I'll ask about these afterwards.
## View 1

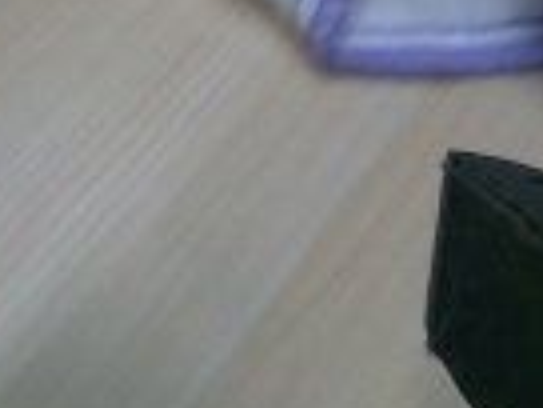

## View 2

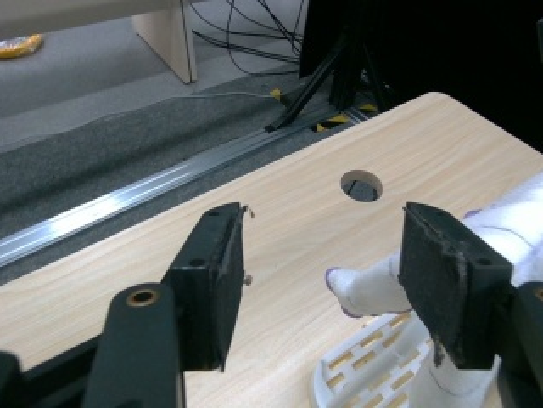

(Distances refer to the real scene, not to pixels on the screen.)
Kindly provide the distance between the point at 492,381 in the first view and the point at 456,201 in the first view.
1.9 cm
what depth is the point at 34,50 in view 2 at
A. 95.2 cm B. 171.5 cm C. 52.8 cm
B. 171.5 cm
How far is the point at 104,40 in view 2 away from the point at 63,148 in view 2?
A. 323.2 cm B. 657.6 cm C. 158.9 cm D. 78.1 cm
D. 78.1 cm
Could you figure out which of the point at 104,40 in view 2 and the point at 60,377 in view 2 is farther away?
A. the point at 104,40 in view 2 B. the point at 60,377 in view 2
A. the point at 104,40 in view 2
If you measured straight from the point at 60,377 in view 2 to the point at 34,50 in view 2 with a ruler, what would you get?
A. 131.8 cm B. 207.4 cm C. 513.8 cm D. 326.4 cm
B. 207.4 cm
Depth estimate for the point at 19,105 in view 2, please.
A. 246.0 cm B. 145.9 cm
B. 145.9 cm
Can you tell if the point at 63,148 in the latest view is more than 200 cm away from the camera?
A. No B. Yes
A. No
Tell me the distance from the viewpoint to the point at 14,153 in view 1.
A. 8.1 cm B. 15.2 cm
B. 15.2 cm
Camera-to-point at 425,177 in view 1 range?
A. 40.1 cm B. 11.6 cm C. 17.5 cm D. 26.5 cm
C. 17.5 cm
